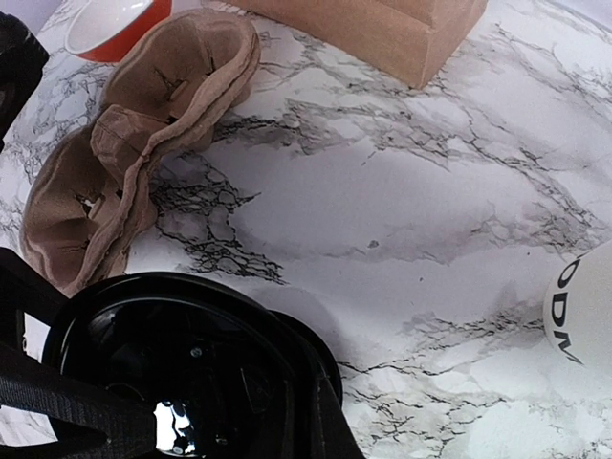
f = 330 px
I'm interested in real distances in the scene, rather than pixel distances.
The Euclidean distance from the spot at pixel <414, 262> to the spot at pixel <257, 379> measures 11.9 centimetres.
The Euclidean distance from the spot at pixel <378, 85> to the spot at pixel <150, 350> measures 20.6 centimetres.
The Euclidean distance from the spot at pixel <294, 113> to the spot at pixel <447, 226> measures 12.3 centimetres.
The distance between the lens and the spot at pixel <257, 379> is 9.0 centimetres.
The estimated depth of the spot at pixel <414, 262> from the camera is 17.7 centimetres.
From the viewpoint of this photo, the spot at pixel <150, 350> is 9.2 centimetres away.
